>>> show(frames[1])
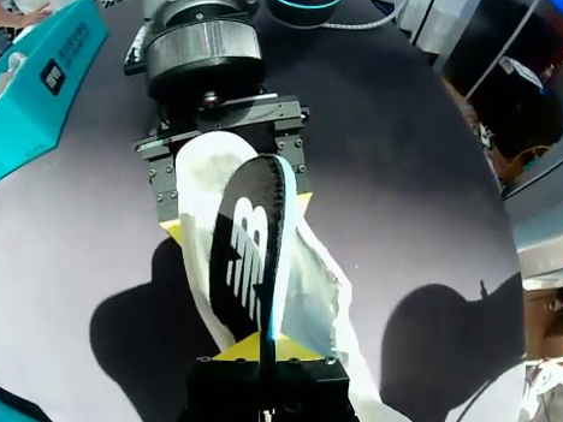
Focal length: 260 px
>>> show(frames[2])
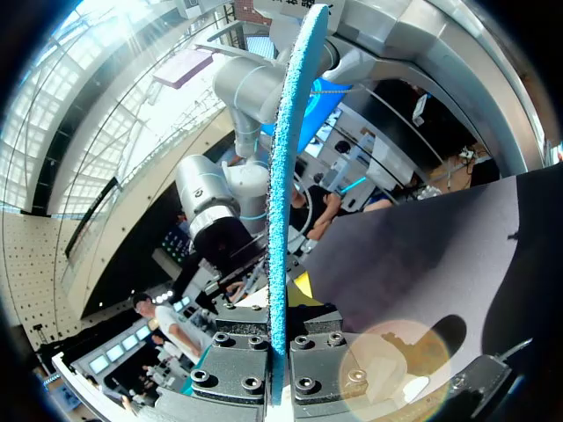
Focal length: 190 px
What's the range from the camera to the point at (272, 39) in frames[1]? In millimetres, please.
350 millimetres

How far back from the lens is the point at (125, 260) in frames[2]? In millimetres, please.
4161 millimetres

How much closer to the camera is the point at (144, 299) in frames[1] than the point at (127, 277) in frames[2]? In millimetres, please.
3964 millimetres

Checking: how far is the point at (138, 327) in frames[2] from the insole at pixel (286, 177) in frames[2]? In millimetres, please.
6704 millimetres

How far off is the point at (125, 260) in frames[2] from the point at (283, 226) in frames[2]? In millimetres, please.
6444 millimetres

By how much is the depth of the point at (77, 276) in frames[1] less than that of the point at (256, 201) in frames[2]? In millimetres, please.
195 millimetres

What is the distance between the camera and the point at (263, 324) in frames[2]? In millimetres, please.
71 millimetres

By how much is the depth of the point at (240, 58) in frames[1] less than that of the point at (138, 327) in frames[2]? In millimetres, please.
3616 millimetres

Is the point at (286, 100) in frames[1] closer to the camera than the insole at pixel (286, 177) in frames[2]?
No

